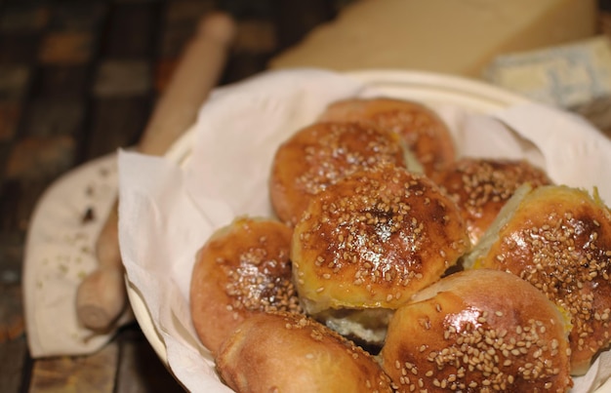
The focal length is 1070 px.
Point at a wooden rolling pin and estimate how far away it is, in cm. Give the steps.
Pixel: (155, 141)
Endpoints: (85, 326), (220, 13)
Size in the image = sqrt((220 - 85)^2 + (326 - 13)^2) = 341 px
Physical size: about 20.0 cm
Distance from the camera = focal length * physical size / size in the image = 1070 * 20.0 / 341 = 62.8 cm
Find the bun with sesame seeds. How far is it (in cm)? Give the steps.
Pixel: (375, 243)
Endpoints: (297, 288), (451, 200)
Size in the image = sqrt((451 - 297)^2 + (288 - 200)^2) = 177 px
Physical size: about 7.9 cm
Distance from the camera = focal length * physical size / size in the image = 1070 * 7.9 / 177 = 47.8 cm
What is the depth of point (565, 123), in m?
0.544
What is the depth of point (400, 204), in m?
0.481
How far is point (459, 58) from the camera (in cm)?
68.9
